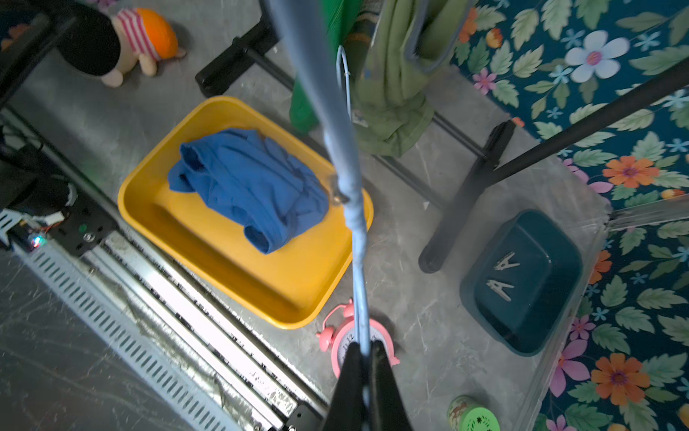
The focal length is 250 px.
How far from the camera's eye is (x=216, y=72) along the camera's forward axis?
502 mm

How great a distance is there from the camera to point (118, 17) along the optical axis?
0.464m

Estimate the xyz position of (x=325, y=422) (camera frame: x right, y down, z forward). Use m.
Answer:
(-0.004, 0.046, 0.061)

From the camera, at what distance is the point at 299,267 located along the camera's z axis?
46.5cm

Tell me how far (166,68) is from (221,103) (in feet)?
0.627

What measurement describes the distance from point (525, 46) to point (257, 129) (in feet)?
1.880

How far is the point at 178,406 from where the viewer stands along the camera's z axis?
404 millimetres

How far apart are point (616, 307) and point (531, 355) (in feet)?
0.847

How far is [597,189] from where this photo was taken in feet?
1.926

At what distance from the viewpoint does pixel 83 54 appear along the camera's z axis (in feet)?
1.455

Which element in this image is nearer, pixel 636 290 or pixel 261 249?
pixel 261 249

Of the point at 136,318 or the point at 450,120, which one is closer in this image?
the point at 136,318

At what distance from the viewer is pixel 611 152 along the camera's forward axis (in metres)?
0.518

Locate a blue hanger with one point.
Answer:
[357,234]

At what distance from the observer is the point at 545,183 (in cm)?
57.2

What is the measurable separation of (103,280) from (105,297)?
26 millimetres

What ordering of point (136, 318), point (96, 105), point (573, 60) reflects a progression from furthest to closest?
point (96, 105) → point (573, 60) → point (136, 318)

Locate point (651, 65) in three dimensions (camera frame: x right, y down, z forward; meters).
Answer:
(0.520, -0.237, 0.390)
